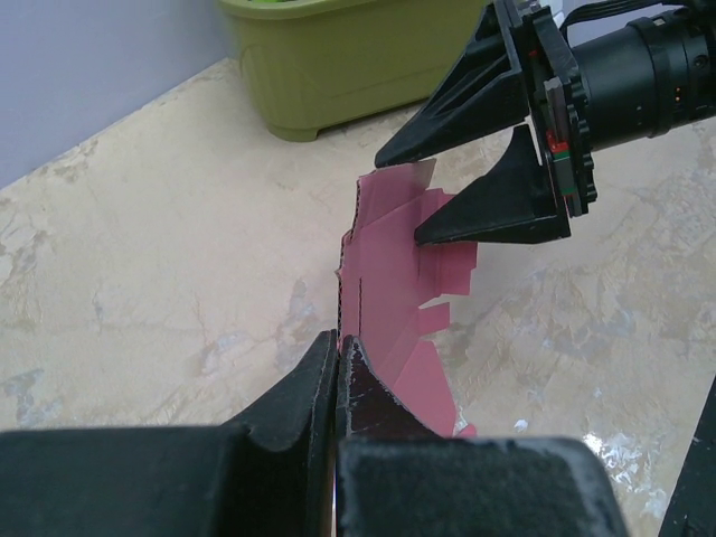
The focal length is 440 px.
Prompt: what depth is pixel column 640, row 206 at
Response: Roughly 46.0 cm

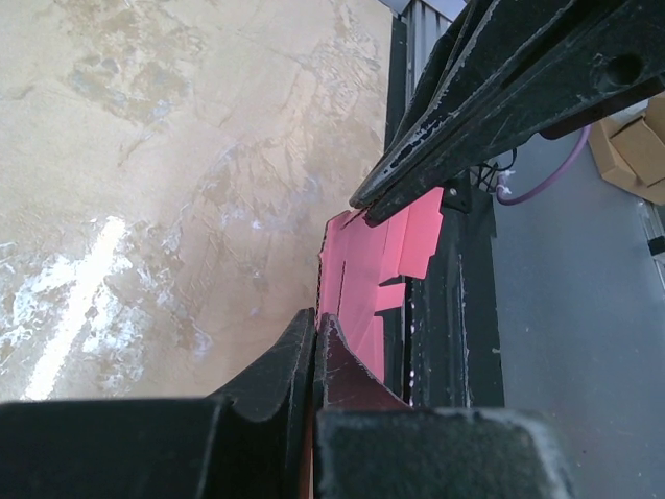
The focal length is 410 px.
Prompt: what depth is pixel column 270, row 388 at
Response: Roughly 7.9 cm

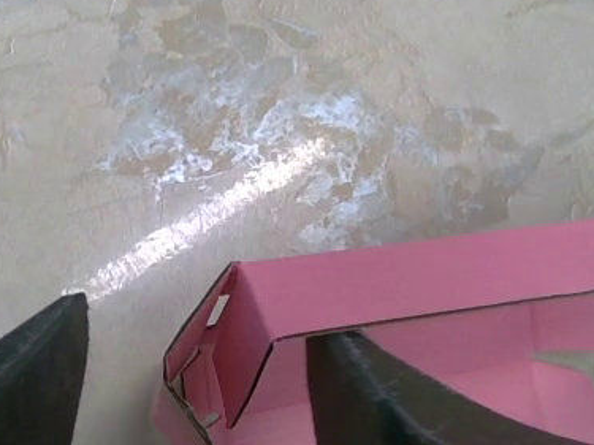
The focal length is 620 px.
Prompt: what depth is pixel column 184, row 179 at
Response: Roughly 21.7 cm

